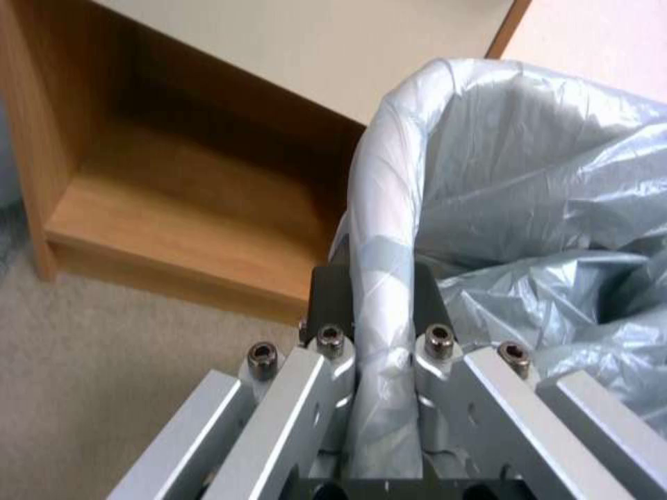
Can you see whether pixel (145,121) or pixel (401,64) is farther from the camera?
Pixel (145,121)
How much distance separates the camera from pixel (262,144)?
60.0 centimeters
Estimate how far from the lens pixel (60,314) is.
38.3 centimeters
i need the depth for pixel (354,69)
28.4 centimeters
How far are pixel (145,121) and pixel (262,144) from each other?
18.3 centimeters
